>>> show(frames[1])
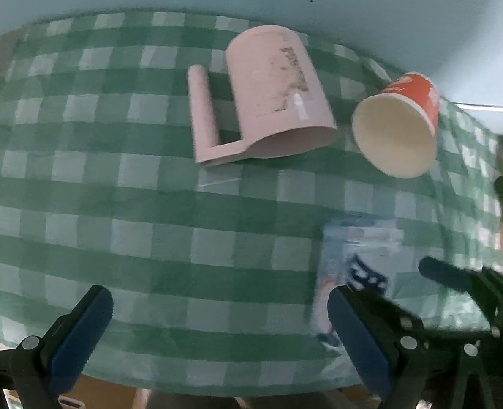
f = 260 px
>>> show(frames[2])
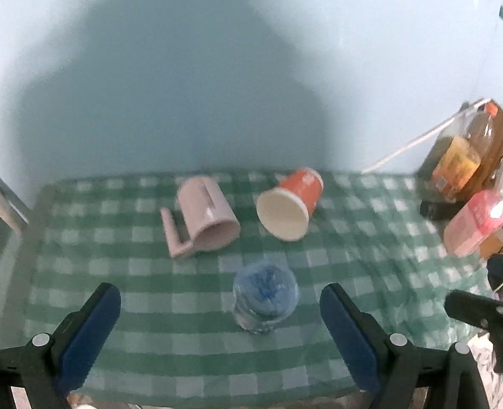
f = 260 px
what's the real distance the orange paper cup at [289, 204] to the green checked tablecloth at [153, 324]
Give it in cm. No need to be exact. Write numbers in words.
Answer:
twenty-six centimetres
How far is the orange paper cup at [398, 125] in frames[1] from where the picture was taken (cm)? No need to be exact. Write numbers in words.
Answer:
twenty centimetres
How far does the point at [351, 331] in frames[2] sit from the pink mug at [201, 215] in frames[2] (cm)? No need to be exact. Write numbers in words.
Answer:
twenty-nine centimetres
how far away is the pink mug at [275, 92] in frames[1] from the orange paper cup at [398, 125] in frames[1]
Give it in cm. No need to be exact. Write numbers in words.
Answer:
twelve centimetres
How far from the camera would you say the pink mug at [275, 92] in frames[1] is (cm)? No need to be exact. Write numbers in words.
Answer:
sixteen centimetres
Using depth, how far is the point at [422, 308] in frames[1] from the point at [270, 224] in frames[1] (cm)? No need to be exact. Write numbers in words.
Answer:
twenty-three centimetres
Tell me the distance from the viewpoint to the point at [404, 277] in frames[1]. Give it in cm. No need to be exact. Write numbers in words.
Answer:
twenty-five centimetres
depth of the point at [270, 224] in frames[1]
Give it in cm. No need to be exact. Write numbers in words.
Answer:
twenty-two centimetres
